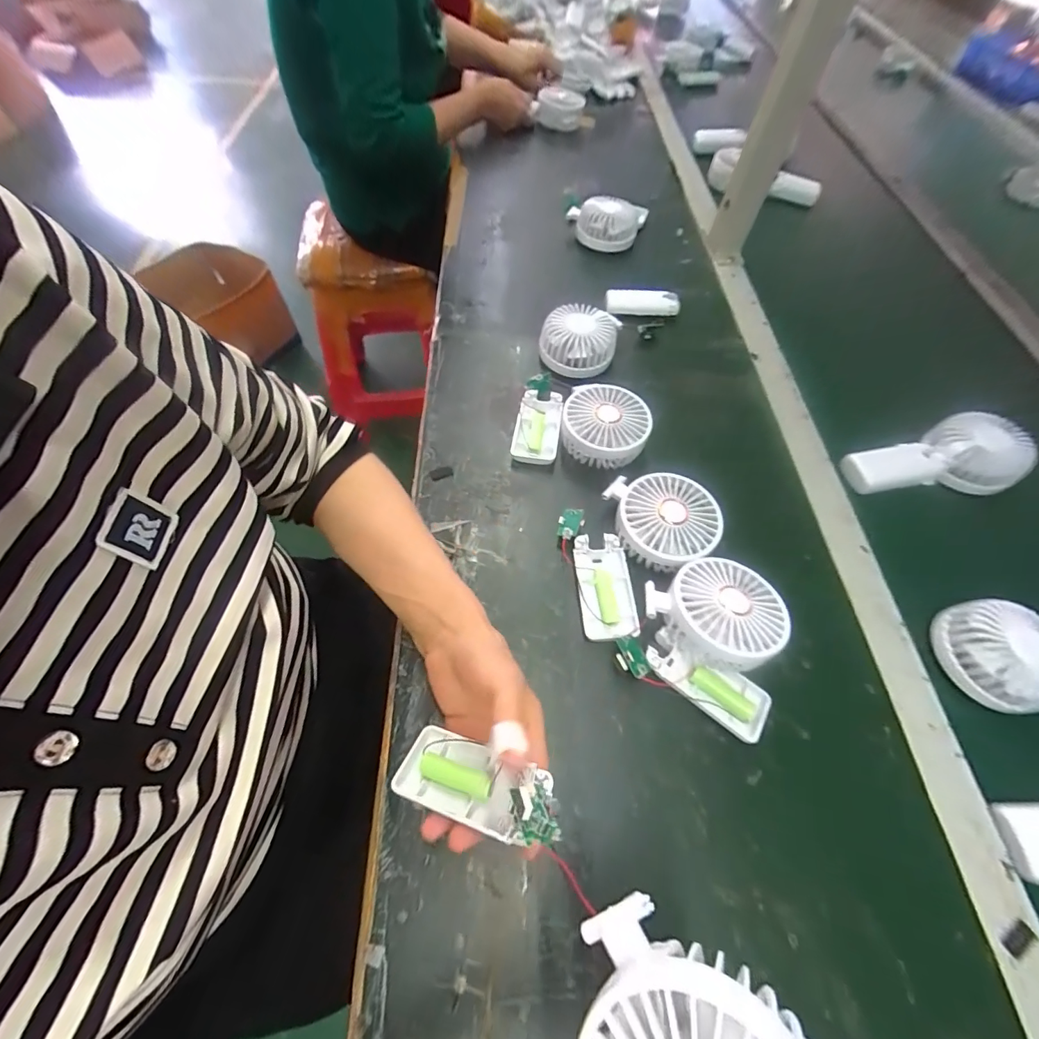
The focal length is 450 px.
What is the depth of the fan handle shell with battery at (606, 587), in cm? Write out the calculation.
Opposite edges: (586, 534), (603, 641)
Physical size ≈ 9.4 cm
Size in pixels = √((603 − 586)² + (641 − 534)²) = 108 px
Distance = focal length × physical size / size in pixels = 450 × 9.4 / 108 = 39.2 cm
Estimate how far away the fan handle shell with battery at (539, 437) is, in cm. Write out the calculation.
Opposite edges: (552, 391), (540, 466)
Physical size ≈ 7.9 cm
Size in pixels = √((552 − 540)² + (466 − 391)²) = 76 px
Distance = focal length × physical size / size in pixels = 450 × 7.9 / 76 = 46.8 cm
